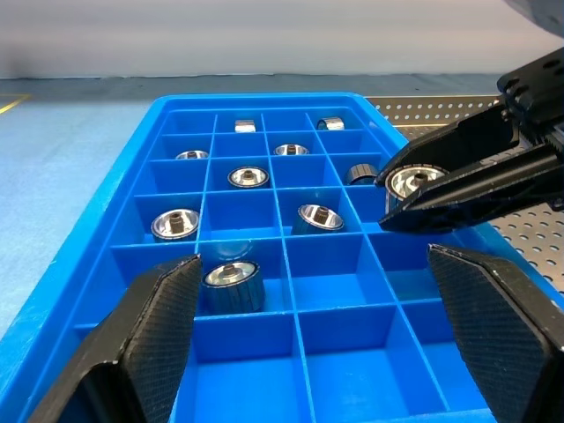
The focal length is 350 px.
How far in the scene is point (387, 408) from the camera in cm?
17.0

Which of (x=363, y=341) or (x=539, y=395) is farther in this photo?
(x=363, y=341)

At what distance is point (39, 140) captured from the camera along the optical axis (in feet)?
1.42

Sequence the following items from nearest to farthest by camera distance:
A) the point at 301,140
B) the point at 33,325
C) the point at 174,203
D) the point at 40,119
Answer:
the point at 33,325
the point at 174,203
the point at 301,140
the point at 40,119

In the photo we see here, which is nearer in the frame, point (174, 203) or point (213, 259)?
point (213, 259)

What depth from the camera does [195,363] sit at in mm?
181

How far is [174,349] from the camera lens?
8.0 cm

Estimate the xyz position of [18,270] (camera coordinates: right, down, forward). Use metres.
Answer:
(-0.188, 0.040, 0.245)

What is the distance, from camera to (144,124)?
1.074ft

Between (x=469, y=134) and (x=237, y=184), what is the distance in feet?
0.58

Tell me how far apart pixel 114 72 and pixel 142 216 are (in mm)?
558

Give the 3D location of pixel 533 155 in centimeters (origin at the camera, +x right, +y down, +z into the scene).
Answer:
(10.0, -2.4, 13.7)

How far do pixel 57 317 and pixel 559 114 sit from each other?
22.4cm

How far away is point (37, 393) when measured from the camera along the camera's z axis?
12.5cm

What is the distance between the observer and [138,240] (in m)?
0.25

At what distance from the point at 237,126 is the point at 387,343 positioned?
28.0 centimetres

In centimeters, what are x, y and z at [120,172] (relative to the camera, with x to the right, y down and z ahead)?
(-11.6, -3.0, 24.6)

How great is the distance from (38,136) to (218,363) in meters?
0.43

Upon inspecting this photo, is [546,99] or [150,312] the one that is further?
[546,99]

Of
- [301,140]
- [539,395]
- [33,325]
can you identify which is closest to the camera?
[539,395]

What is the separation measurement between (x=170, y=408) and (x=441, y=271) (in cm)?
8.0

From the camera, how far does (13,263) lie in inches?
9.90

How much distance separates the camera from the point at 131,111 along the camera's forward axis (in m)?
0.53
